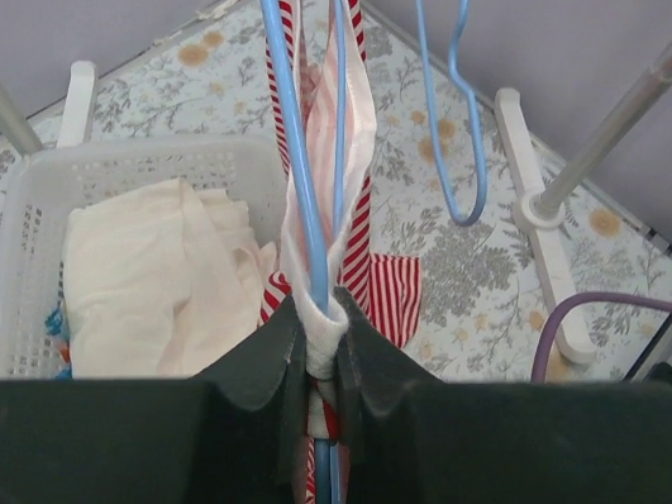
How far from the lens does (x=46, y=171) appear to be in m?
0.478

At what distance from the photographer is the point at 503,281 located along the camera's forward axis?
0.592 meters

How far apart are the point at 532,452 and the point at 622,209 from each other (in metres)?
0.740

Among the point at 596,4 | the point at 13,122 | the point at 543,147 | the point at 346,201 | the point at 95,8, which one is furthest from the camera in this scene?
the point at 543,147

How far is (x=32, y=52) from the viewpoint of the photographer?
0.574m

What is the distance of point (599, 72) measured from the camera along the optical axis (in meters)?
0.598

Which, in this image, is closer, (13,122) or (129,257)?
(13,122)

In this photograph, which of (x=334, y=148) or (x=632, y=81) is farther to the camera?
(x=632, y=81)

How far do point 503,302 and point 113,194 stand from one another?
17.81 inches

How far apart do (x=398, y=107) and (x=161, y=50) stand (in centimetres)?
33.9

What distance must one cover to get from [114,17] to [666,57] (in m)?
0.614

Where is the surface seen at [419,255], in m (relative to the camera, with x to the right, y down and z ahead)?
(0.100, 0.003, 0.597)

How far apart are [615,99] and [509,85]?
145mm

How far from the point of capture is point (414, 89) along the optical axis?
2.283 ft

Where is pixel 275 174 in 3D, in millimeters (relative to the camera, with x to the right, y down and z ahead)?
(-62, -80, 505)

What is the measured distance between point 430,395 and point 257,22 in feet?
2.532

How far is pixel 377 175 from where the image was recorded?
2.073ft

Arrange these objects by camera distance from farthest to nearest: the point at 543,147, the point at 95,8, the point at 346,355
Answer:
the point at 543,147
the point at 95,8
the point at 346,355

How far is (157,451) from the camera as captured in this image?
3.3cm

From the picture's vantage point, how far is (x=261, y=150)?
505 millimetres

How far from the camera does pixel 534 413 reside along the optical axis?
1.30 inches

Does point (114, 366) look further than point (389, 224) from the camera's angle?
No

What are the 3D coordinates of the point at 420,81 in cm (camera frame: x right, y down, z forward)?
(12.1, -24.3, 70.3)
